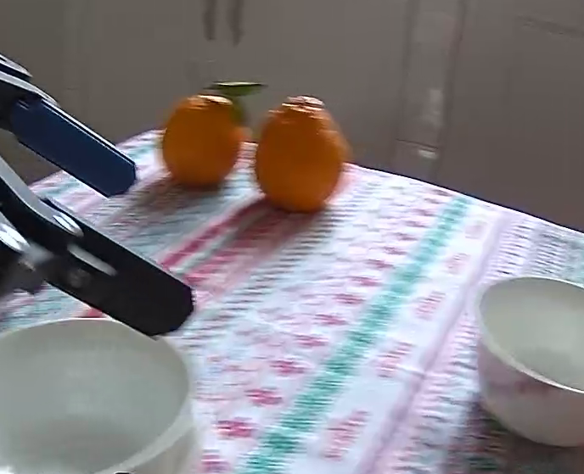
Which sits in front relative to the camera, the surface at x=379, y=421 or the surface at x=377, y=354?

The surface at x=379, y=421 is in front.

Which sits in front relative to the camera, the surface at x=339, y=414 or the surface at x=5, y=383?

The surface at x=5, y=383 is in front.

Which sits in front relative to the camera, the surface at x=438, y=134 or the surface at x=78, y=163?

The surface at x=78, y=163 is in front.

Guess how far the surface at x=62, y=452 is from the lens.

Looks like 26.2 centimetres.

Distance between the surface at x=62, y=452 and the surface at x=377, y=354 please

I'd say 18.8 centimetres.

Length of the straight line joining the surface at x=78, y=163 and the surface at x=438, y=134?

About 96.9 centimetres.

